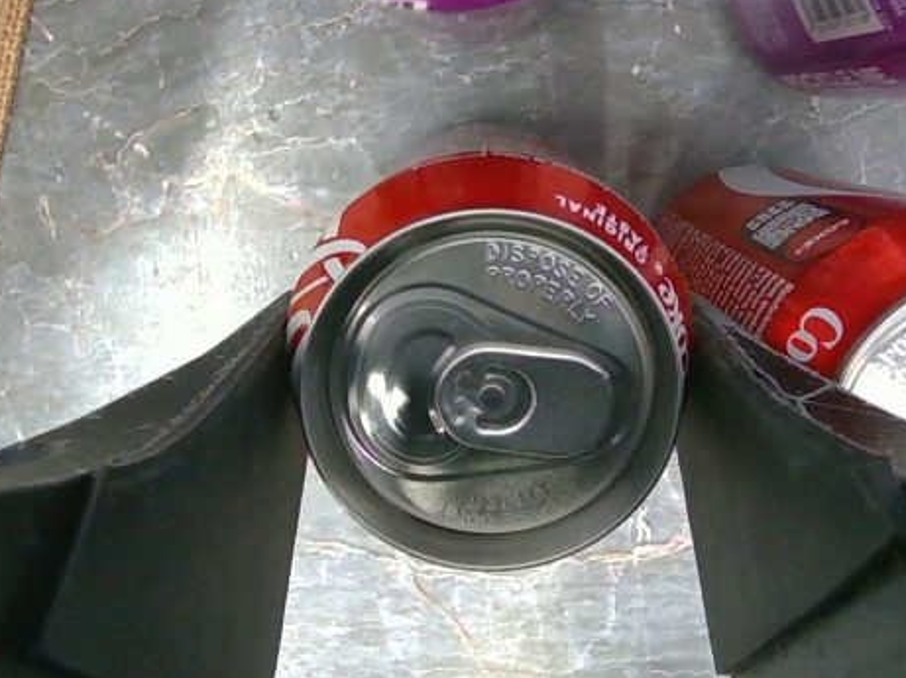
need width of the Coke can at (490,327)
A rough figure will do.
6cm
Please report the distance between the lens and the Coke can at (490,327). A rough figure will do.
11cm
